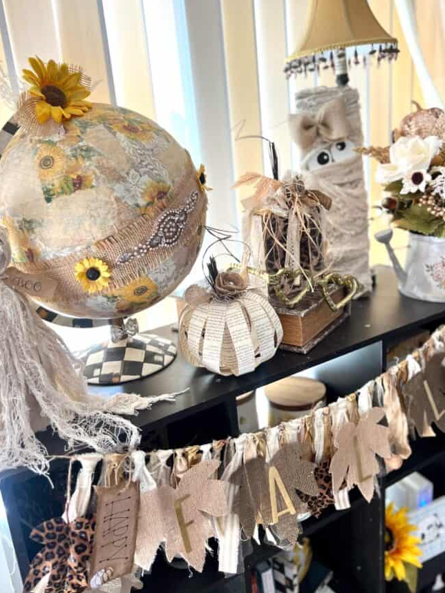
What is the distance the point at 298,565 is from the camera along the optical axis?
1257 mm

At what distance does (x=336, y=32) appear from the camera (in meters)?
1.04

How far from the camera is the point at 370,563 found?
1.24 metres

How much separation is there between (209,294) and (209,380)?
14 centimetres

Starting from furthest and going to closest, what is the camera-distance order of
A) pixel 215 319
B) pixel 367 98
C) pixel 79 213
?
pixel 367 98 > pixel 215 319 > pixel 79 213

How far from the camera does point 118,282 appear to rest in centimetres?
75

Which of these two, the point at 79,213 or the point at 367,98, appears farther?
the point at 367,98

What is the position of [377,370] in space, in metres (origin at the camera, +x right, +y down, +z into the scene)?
(0.32, 0.15, 1.09)

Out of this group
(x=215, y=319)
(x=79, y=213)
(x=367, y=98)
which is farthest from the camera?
(x=367, y=98)

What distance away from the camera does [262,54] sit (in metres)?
1.25

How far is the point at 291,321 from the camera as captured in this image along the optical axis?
95 centimetres

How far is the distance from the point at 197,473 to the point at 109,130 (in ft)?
1.72

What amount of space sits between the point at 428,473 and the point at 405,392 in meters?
0.69

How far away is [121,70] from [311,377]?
81 cm

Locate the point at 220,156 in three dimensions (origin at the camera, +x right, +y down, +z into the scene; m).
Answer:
(0.00, -0.33, 1.21)

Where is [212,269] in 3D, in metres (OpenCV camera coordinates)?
(-0.02, -0.05, 0.88)

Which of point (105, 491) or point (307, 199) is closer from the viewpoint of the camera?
point (105, 491)

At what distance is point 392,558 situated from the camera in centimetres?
134

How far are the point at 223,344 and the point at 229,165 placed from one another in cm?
54

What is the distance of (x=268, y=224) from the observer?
96cm

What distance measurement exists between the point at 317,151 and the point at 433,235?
11.8 inches

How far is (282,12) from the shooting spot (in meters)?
1.24
